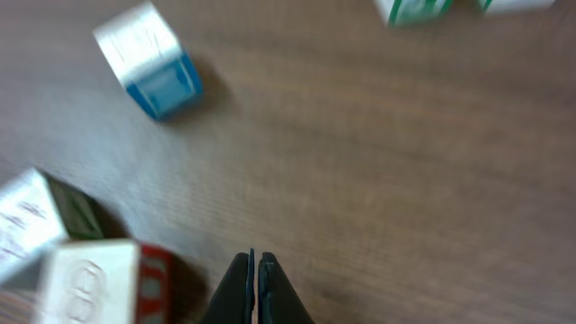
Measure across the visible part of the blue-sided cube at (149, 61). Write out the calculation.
Physical size ≈ 2.9 cm
Endpoints: (118, 80), (179, 44)
Size in pixels = √((179 − 118)² + (80 − 44)²) = 71 px
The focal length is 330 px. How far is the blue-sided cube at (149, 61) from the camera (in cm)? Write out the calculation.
Depth = focal length × physical size ÷ size in pixels = 330 × 2.9 ÷ 71 = 13.5 cm
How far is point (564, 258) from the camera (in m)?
0.114
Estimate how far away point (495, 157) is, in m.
0.131
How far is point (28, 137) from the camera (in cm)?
16.7
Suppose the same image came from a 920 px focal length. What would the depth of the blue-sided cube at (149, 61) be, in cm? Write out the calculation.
Depth = focal length × physical size ÷ size in pixels = 920 × 2.9 ÷ 71 = 37.6 cm
